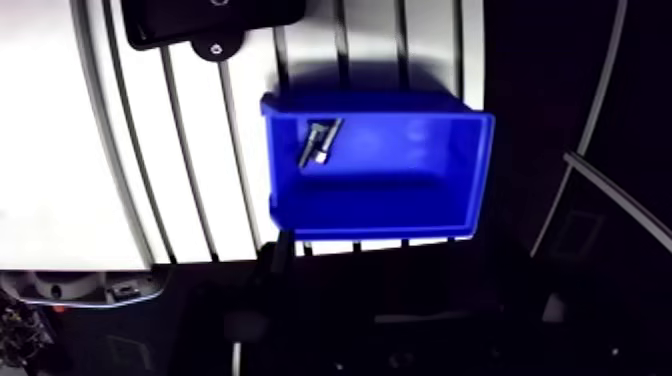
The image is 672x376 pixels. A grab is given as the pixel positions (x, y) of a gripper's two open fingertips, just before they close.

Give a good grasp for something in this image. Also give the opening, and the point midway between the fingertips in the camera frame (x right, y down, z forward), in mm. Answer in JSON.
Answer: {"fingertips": [[392, 121], [393, 86]], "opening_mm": 27, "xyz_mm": [53, -65, 277]}

